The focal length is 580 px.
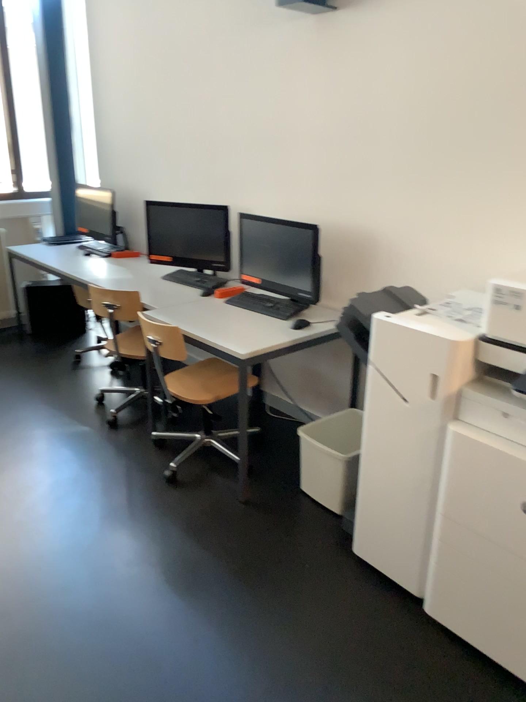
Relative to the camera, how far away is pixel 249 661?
1841 mm

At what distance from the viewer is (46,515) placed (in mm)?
2527

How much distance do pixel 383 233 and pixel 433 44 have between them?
31.3 inches

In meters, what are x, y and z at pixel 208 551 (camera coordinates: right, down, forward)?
(-0.22, 0.83, 2.33)

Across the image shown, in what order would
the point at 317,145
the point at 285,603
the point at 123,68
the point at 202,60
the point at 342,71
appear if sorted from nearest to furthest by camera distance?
the point at 285,603 < the point at 342,71 < the point at 317,145 < the point at 202,60 < the point at 123,68

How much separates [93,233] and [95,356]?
0.97 meters

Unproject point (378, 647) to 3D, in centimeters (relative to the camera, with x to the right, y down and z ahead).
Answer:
(38, 99, 190)

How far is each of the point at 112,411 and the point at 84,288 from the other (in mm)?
754

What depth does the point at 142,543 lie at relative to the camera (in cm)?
237

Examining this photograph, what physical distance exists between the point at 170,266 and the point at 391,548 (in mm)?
2414

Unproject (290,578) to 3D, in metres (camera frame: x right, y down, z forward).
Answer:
(0.11, 0.88, 2.19)

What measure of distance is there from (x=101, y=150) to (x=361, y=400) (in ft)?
10.4

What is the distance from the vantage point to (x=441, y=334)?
1772 millimetres

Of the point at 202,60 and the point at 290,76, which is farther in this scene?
the point at 202,60

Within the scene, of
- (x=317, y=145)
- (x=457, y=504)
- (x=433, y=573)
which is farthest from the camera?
(x=317, y=145)

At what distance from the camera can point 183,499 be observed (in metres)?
2.66

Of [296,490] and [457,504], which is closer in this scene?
[457,504]

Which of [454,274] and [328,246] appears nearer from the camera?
[454,274]

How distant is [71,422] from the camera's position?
10.9 ft

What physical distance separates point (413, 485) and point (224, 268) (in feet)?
6.69

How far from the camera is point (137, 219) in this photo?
4383 millimetres

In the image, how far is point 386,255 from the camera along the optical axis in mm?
2727

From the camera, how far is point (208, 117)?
3.52 meters
